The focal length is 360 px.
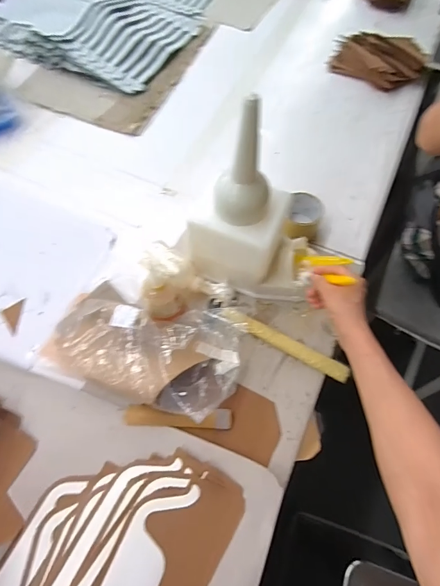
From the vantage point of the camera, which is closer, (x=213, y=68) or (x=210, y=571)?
(x=210, y=571)

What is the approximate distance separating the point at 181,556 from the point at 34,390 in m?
0.35

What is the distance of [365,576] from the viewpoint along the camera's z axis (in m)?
0.74

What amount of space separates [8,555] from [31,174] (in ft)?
2.35

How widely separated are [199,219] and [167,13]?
79.8cm

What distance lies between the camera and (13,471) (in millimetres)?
562

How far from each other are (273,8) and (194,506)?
1.45 m

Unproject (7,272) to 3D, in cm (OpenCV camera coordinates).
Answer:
(-41.6, -4.1, 70.9)

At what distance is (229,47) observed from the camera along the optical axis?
43.02 inches

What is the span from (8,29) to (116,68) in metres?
0.40

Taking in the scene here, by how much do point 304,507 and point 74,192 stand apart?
3.008ft

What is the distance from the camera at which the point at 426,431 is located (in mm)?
359

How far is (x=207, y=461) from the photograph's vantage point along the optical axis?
0.56m

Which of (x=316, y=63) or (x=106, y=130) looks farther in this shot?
(x=316, y=63)

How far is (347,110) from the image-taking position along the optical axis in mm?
948

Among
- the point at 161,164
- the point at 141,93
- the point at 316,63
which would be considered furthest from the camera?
the point at 316,63

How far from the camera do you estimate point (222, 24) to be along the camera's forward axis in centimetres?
114.7

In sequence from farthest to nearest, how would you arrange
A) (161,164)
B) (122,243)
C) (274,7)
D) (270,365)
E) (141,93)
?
(274,7) > (141,93) > (161,164) > (122,243) > (270,365)

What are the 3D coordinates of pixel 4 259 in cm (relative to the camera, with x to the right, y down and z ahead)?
(-42.7, -6.5, 71.7)

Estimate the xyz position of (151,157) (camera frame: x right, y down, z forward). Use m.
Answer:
(-0.163, -0.323, 0.863)

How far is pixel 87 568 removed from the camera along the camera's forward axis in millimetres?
492

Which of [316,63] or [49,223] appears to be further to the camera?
[316,63]

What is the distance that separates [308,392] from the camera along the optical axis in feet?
2.01
